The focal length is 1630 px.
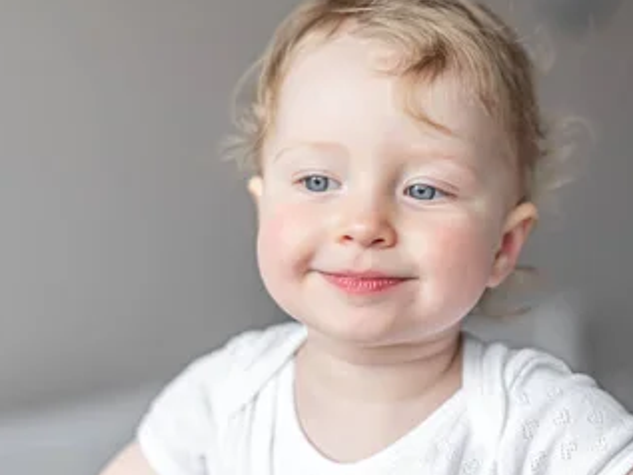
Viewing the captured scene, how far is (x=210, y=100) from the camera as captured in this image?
220cm

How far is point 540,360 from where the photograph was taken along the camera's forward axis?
1.02 m

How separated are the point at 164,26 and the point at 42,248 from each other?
350mm

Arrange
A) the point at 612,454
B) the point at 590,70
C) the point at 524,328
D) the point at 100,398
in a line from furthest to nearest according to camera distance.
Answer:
the point at 590,70
the point at 524,328
the point at 100,398
the point at 612,454

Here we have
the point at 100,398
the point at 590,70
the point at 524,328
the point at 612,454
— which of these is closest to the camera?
the point at 612,454

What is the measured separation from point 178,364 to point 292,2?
0.55 meters

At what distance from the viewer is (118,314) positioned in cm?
210

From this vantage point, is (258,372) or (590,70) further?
(590,70)

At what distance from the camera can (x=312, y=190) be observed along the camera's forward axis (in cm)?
95

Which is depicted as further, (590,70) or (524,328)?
(590,70)

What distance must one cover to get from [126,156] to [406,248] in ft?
3.98

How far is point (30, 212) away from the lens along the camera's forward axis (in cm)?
197

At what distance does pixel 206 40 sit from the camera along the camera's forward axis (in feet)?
7.23

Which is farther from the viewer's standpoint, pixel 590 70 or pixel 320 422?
pixel 590 70

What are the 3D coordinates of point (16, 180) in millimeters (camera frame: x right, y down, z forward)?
(-355, -68, 1958)

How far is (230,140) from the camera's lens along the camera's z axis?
1.17 meters

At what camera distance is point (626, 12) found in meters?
3.07

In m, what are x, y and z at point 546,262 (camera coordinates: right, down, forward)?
(0.40, 0.04, 2.85)

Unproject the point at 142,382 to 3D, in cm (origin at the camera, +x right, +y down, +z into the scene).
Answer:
(-23, 19, 213)

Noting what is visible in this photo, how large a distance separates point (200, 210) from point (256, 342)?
1101 millimetres

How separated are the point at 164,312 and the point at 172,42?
0.35 m

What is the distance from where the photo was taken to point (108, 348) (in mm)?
2081

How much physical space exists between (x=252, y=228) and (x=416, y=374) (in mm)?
1278
